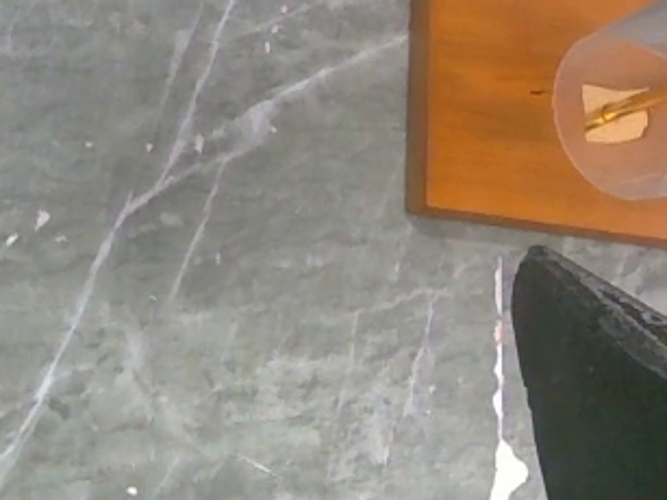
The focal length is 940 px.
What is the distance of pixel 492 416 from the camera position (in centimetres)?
39.7

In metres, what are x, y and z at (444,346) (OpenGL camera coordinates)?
(0.045, -0.039, -0.392)

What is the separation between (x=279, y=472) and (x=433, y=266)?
10.5 centimetres

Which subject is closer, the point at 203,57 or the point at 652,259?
the point at 203,57

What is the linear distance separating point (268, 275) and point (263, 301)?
0.034ft

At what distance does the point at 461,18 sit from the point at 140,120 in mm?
144

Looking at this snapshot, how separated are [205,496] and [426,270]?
12.6cm

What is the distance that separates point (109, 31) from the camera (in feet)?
1.17

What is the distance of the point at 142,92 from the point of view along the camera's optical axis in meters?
0.36

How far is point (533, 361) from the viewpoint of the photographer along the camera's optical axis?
0.468 ft

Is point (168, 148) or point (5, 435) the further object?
point (168, 148)

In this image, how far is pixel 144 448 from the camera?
1.117 ft

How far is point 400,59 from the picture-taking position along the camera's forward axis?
40.5 centimetres

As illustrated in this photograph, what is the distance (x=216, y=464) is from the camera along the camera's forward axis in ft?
1.15

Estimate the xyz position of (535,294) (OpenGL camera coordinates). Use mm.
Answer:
(29, -6, -139)

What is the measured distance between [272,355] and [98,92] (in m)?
0.12

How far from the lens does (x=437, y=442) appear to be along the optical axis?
38.6 centimetres

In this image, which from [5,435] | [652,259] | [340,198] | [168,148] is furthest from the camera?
[652,259]

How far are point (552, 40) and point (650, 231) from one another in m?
0.09

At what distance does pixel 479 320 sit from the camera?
401 mm

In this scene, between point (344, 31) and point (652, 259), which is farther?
point (652, 259)

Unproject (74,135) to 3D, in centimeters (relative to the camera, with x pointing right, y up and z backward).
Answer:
(-9.7, 4.3, -34.6)

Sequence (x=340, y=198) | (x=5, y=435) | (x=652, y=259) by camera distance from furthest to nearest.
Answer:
1. (x=652, y=259)
2. (x=340, y=198)
3. (x=5, y=435)
